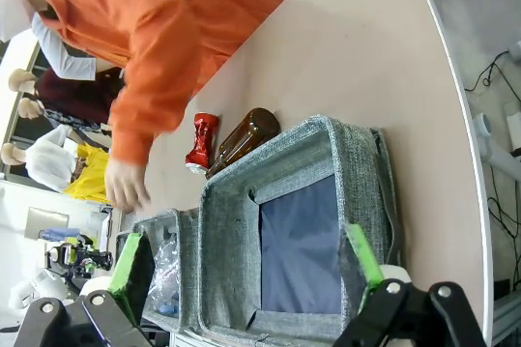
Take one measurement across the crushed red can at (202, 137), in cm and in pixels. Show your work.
Physical size ≈ 12.8 cm
Endpoints: (195, 172), (208, 113)
Size in pixels = √((208 − 195)² + (172 − 113)²) = 60 px
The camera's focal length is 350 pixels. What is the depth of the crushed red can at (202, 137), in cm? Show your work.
Depth = focal length × physical size ÷ size in pixels = 350 × 12.8 ÷ 60 = 74.7 cm
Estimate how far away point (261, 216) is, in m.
0.515
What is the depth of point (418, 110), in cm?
31.7
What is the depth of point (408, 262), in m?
0.289
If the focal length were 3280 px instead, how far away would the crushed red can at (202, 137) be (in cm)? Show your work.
Depth = focal length × physical size ÷ size in pixels = 3280 × 12.8 ÷ 60 = 699.7 cm
